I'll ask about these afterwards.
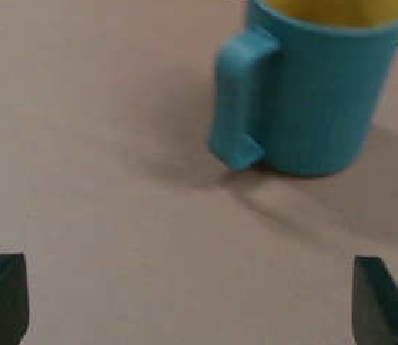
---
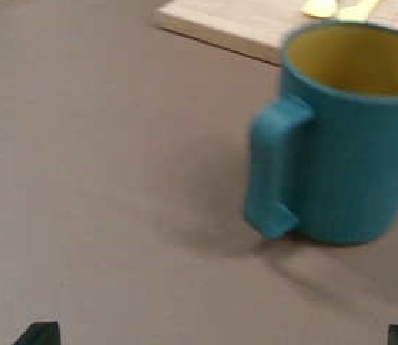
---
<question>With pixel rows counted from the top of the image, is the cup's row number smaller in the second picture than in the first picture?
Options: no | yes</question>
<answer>no</answer>
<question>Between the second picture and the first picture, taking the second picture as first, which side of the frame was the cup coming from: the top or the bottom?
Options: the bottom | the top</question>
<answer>the bottom</answer>
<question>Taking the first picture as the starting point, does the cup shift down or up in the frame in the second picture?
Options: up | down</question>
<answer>down</answer>
